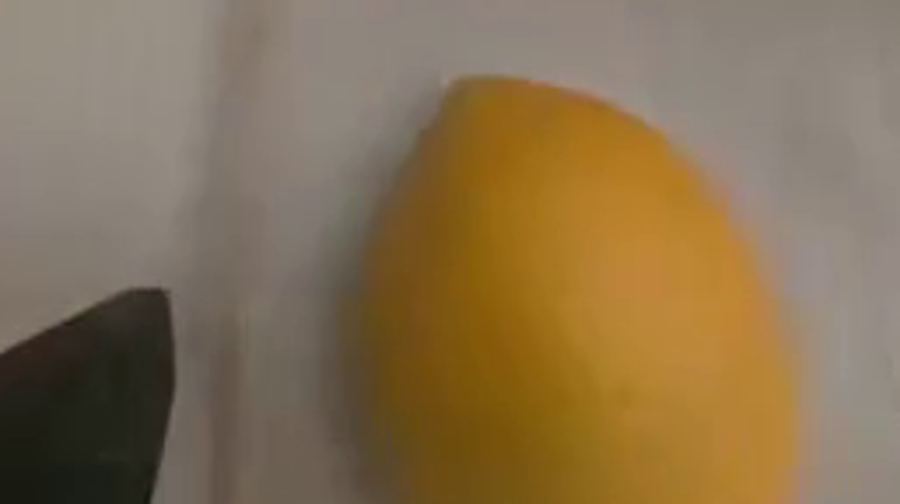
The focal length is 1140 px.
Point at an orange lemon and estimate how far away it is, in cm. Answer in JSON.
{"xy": [576, 348], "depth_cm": 14.1}
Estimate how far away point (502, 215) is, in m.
0.146
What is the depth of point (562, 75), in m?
0.202
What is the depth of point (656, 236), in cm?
14.9
